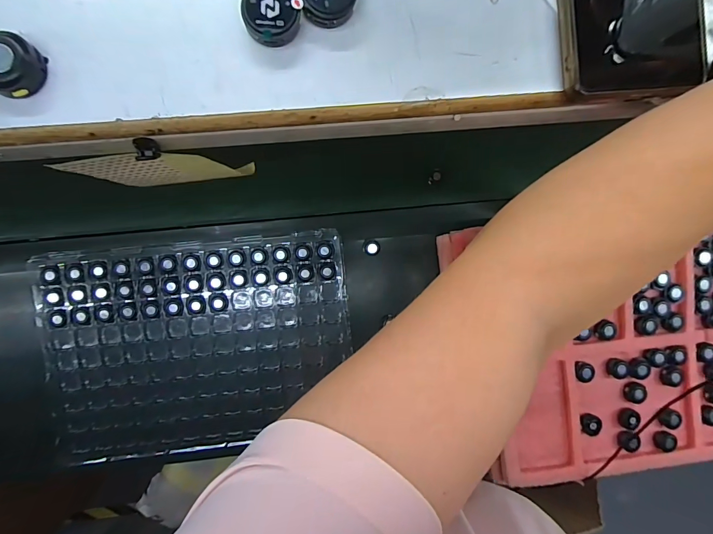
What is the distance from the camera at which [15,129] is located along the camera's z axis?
7.55 inches

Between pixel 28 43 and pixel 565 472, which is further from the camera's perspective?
pixel 565 472

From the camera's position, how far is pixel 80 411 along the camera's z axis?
0.645m

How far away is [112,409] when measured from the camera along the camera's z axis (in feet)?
2.132

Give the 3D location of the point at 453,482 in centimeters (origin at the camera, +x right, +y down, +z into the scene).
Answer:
(3.9, 8.6, 15.1)

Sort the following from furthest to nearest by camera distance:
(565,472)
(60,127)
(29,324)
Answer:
(29,324) > (565,472) > (60,127)

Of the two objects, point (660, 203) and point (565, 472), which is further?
point (565, 472)

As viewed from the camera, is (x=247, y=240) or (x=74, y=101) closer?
(x=74, y=101)

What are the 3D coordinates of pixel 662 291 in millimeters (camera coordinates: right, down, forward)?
(455, 37, 579)

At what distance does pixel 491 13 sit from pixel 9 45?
0.827ft

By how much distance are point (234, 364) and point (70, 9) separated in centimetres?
56.5

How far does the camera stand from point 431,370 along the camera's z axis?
0.153 m

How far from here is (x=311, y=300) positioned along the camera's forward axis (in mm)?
662

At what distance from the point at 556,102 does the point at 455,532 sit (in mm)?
275

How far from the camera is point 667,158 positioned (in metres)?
0.170

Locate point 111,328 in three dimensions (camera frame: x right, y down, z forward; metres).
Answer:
(-0.431, 0.108, 0.647)

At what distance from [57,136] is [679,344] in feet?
2.550

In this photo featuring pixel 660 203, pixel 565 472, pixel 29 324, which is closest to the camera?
pixel 660 203

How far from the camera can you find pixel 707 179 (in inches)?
6.73

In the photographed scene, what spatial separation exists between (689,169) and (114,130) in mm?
277

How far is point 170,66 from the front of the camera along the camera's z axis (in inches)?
7.80

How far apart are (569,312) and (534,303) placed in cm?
2.2

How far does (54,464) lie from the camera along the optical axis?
0.653m
